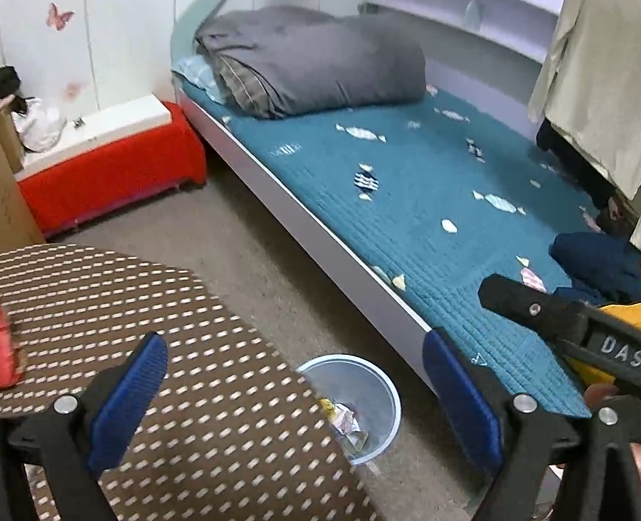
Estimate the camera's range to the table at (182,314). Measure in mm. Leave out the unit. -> 239
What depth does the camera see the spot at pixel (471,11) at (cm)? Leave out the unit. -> 110.3
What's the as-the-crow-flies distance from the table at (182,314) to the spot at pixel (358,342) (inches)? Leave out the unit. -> 33.3
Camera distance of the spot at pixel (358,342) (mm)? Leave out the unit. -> 1026
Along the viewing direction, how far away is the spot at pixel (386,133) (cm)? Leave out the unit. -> 109.2
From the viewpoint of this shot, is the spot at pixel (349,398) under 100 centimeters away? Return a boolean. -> true
